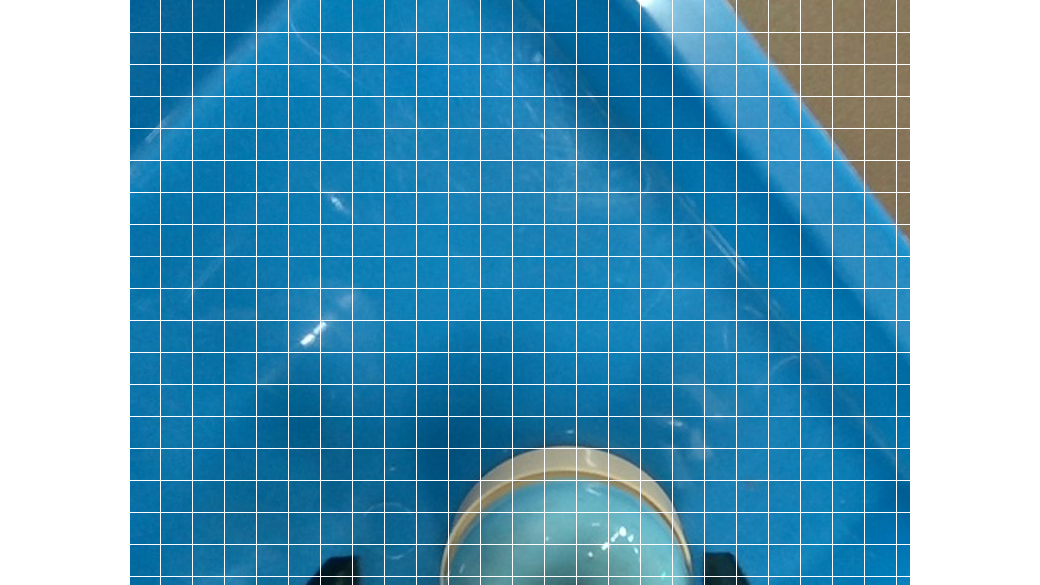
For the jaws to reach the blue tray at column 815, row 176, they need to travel 6 centimetres right, 10 centimetres up and 4 centimetres back.
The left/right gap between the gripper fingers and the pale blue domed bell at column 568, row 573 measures 1 centimetre right.
